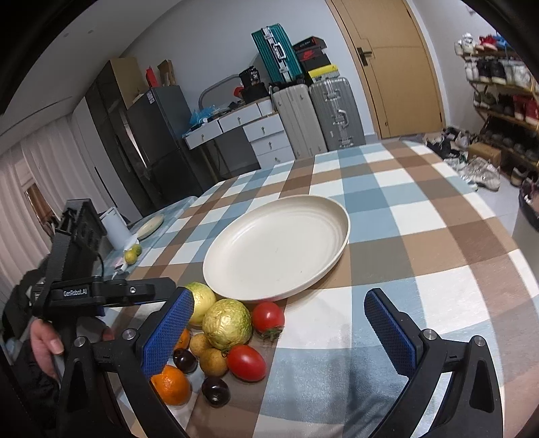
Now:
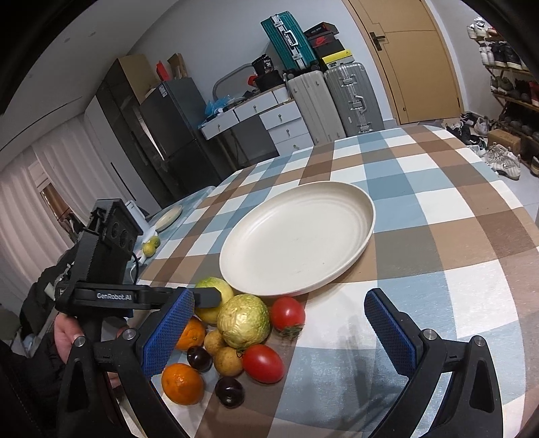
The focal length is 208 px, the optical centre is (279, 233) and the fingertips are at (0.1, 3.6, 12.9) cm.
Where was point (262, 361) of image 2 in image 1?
[245, 361]
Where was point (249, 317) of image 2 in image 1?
[233, 319]
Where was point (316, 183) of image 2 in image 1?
[295, 196]
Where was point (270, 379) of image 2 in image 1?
[253, 377]
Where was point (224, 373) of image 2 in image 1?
[210, 373]
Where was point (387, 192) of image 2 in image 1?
[363, 206]
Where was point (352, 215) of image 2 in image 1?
[328, 226]
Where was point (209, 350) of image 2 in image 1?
[194, 352]
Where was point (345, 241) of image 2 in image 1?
[322, 250]
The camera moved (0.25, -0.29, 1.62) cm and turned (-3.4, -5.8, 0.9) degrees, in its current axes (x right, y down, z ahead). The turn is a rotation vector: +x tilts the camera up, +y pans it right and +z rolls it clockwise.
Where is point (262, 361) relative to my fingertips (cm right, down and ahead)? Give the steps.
In image 1: (245, 361)
Lens distortion: noticeable, but triangulation still works here
Without the rotation = (245, 361) rotated by (3.4, 5.8, -0.9) degrees = (269, 344)
Parallax in y = 344 - 361 = -17 px
Pixels from centre = 344 - 233 = 111 px
Depth = (focal length × move down - pixels from centre × move ahead) / parallax = (208 × (-0.29) - 111 × 1.62) / (-17) = (-60.32 - 179.82) / (-17) = -240.14 / (-17) = 14.1 cm
Right of the camera ≈ -1.3 cm
Down from the camera ≈ 10.1 cm
Offset = (right, down, depth) - fingertips = (-1.3, 10.1, 14.1) - (0.1, 3.6, 12.9) = (-1.4, 6.5, 1.2) cm
Between the fingers? no
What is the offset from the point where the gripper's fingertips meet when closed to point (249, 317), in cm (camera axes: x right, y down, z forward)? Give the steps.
In image 1: (233, 319)
Lens distortion: too large to triangulate
Estimated depth ≈ 15.7 cm
Right of the camera ≈ -2.4 cm
Down from the camera ≈ 6.8 cm
Offset = (right, down, depth) - fingertips = (-2.4, 6.8, 15.7) - (0.1, 3.6, 12.9) = (-2.5, 3.2, 2.8) cm
Between the fingers? no
